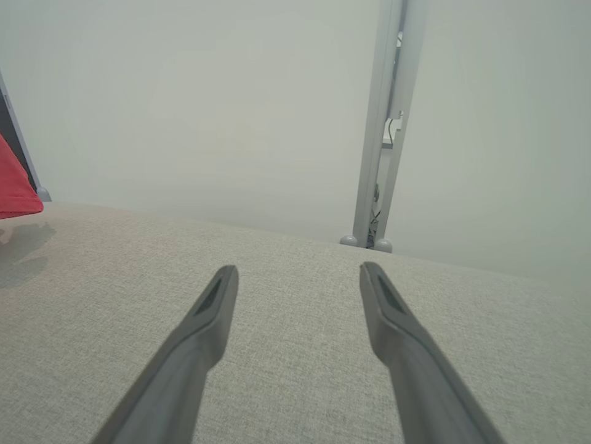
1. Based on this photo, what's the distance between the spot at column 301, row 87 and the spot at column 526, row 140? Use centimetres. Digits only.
39.4
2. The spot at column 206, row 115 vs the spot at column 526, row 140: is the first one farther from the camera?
yes
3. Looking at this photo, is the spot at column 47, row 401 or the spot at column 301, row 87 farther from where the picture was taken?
spot at column 301, row 87
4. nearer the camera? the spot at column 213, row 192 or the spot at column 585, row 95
spot at column 585, row 95
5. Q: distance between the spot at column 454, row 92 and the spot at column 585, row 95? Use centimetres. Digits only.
18.6
